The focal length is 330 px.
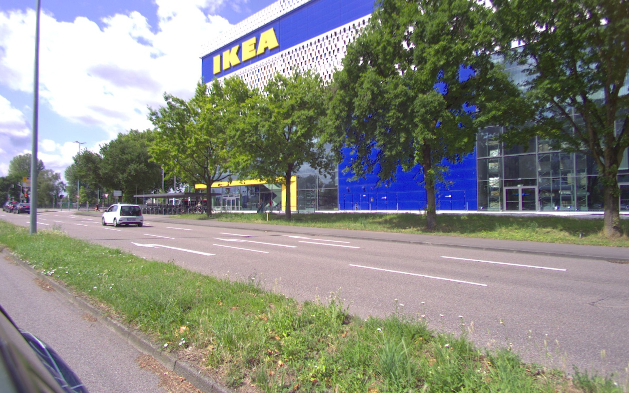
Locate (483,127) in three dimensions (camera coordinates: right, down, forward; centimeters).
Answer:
(986, -374, 1860)

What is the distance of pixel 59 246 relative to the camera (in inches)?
355

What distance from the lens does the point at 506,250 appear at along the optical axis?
11966mm

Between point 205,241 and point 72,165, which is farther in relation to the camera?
point 72,165

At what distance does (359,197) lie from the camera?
1615 inches

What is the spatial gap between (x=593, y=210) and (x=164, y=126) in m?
38.7

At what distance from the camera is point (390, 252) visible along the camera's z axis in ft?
36.8

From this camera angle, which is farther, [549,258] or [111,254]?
[549,258]

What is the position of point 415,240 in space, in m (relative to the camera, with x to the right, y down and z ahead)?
(4.80, 2.00, 14.86)

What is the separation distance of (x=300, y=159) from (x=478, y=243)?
661 inches

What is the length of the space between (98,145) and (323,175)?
3991 centimetres

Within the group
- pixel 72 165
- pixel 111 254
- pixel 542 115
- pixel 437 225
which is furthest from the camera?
pixel 72 165

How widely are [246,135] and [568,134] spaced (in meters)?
18.3

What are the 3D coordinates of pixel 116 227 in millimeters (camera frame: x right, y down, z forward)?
(-11945, 1912, 20236)

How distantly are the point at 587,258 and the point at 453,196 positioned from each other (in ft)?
79.6

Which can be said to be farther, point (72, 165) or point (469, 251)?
point (72, 165)

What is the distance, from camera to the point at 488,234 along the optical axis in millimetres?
16593

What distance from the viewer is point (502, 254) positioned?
36.4 ft

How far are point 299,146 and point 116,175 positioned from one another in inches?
1369

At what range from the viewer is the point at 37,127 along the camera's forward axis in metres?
11.9

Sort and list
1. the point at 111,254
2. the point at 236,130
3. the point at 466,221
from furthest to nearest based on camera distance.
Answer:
the point at 236,130 → the point at 466,221 → the point at 111,254

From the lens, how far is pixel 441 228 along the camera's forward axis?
18906 millimetres

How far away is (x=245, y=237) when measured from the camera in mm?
15954
